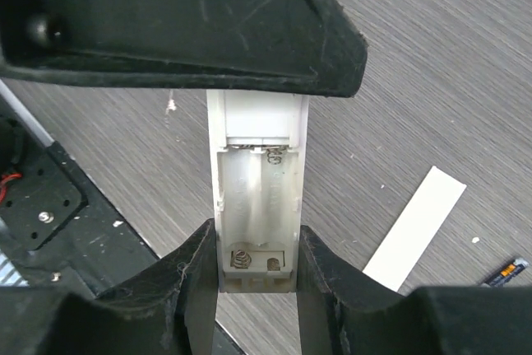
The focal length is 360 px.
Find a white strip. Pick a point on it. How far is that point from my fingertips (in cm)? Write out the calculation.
Where the fingertips would meet: at (257, 231), depth ≈ 14.9 cm
White strip: at (441, 189), depth ≈ 28.0 cm
Forward = object depth - fingertip depth = 28.0 - 14.9 = 13.1 cm
Right of the fingertips ≈ 14.2 cm
Down from the fingertips ≈ -1.8 cm
Straight-line distance = sqrt(forward^2 + right^2 + down^2) = sqrt(13.1^2 + 14.2^2 + (-1.8)^2) = 19.4 cm
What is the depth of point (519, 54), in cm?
28.9
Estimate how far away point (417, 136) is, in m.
0.290
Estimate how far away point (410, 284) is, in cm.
27.4
